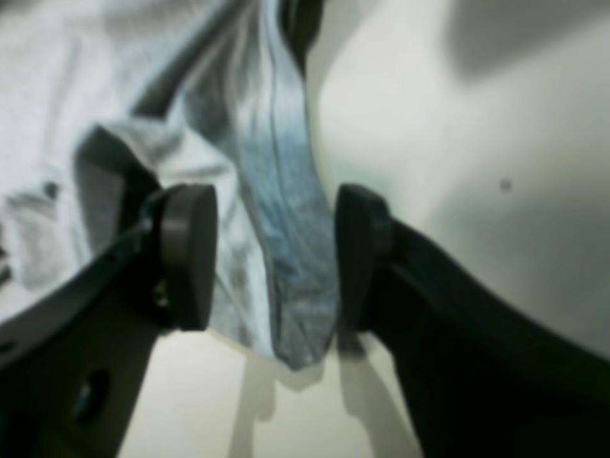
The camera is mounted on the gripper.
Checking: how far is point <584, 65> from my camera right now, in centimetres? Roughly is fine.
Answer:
18 cm
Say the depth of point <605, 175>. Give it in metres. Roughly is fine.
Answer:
0.17 m
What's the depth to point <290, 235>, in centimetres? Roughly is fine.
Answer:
20 cm
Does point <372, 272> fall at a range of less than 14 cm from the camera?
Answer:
yes
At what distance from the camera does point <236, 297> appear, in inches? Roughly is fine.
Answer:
8 in
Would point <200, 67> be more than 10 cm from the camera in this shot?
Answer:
yes
